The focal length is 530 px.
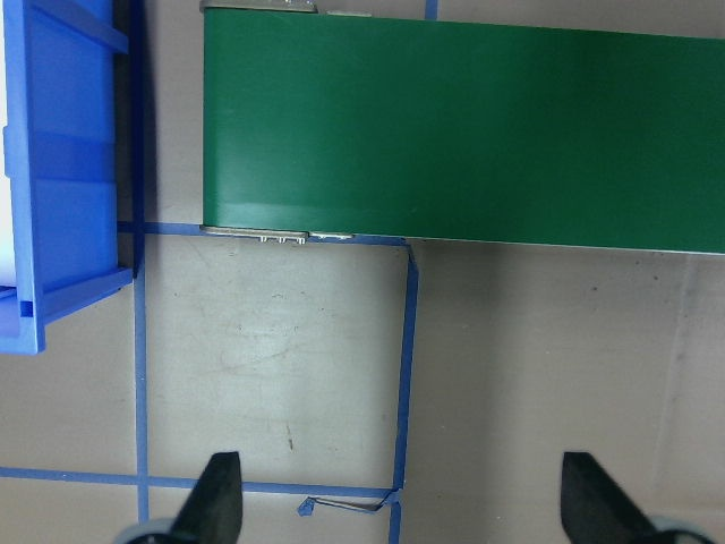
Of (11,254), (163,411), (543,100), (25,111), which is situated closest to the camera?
(25,111)

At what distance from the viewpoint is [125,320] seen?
1.524 feet

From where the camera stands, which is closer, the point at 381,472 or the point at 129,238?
the point at 129,238

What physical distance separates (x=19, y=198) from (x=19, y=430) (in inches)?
10.86

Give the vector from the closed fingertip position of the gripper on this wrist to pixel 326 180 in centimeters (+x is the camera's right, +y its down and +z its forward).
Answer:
(-4.0, -12.5, 21.8)

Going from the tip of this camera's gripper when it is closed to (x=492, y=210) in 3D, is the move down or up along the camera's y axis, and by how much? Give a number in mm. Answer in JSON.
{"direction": "up", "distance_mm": 104}

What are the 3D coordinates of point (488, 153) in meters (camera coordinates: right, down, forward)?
(0.088, -0.086, 0.375)

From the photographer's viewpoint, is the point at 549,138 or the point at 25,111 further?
the point at 549,138

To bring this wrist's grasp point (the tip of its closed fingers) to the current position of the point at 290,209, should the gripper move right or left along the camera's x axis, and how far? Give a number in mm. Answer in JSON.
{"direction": "left", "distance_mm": 67}

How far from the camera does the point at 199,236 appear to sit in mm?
452

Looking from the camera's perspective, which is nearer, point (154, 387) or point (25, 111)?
point (25, 111)

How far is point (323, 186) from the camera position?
37.9 cm

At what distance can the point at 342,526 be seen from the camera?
0.50 meters

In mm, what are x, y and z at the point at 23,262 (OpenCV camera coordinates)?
(-209, -7, 320)

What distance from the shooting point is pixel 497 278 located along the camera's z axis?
18.03 inches

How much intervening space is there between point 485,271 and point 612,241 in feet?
0.35

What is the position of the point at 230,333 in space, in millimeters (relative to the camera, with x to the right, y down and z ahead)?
(-120, 53, 467)

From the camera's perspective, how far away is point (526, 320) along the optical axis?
1.523ft

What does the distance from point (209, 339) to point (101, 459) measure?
15.7cm

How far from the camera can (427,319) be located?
0.46m

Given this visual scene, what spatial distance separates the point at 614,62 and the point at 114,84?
38.5 cm

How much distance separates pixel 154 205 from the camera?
44.8 cm

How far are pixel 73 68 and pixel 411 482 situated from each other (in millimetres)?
436

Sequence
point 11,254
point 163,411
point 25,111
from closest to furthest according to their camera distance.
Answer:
point 25,111 < point 11,254 < point 163,411

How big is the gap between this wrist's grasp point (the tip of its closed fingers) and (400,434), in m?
0.33

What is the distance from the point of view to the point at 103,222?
1.388 ft

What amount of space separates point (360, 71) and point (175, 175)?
184 millimetres
